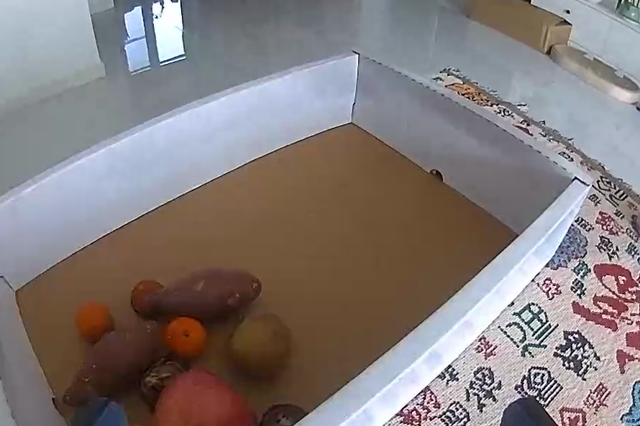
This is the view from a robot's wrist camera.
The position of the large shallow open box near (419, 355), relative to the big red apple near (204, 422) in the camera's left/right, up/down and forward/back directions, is 4.7 inches to the right, 1.6 inches up and 0.3 inches back.
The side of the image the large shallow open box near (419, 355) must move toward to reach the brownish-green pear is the left.
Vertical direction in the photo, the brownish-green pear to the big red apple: down.
